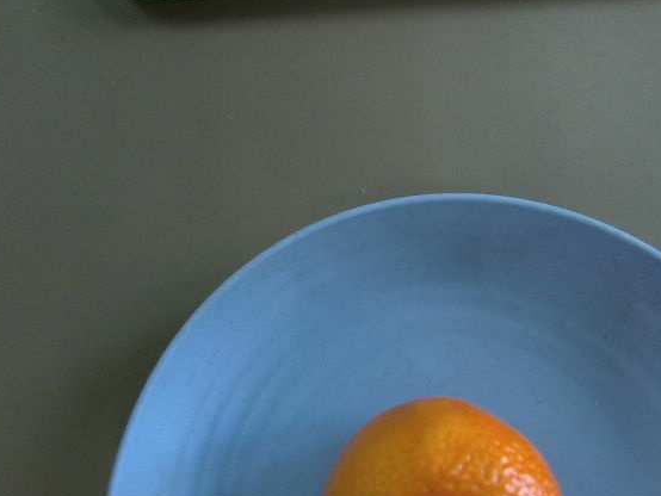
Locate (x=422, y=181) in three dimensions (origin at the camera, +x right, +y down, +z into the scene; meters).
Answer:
(0.037, -0.027, 0.221)

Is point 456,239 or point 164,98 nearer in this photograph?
point 456,239

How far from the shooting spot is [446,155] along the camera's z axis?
222mm

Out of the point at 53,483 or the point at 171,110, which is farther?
the point at 171,110

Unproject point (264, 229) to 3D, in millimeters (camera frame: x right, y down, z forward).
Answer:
(-27, -8, 228)

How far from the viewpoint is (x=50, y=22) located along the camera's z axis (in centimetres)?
26.6

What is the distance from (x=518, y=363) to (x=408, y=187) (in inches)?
3.11

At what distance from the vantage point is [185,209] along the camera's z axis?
0.771 ft

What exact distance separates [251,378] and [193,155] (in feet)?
0.326

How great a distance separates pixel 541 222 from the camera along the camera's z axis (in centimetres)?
18.5

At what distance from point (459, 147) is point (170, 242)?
0.414 feet

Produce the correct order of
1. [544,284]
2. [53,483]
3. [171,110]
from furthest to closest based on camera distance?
[171,110], [53,483], [544,284]

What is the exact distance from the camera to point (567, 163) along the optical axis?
0.213 metres

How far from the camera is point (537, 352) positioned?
0.646 ft

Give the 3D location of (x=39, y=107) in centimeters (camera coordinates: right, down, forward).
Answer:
(-13.3, -6.4, 25.7)

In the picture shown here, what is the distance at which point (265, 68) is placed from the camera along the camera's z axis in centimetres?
24.3

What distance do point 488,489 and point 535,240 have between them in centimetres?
8.5

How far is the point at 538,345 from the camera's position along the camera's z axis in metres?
0.197

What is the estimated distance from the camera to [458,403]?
0.585 ft

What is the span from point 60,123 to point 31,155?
19mm

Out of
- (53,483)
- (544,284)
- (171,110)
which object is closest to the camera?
(544,284)

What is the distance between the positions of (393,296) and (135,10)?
0.181 m
